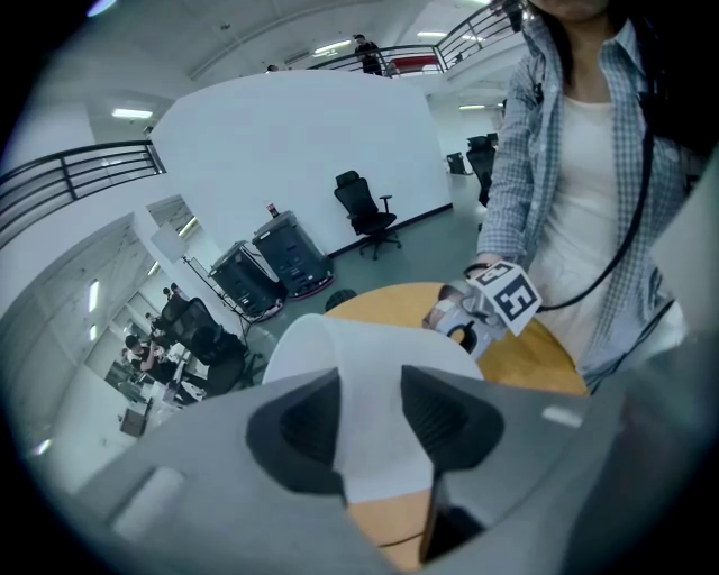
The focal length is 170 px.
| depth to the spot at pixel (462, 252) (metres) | 1.60 |
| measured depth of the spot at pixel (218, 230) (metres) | 1.88 |
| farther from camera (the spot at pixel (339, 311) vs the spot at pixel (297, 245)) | spot at pixel (297, 245) |
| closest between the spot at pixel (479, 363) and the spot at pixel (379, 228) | spot at pixel (479, 363) |
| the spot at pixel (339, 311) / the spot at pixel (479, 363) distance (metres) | 0.52 |
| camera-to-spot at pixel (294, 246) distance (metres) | 1.74 |
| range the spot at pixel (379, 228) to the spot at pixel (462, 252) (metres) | 0.94 |
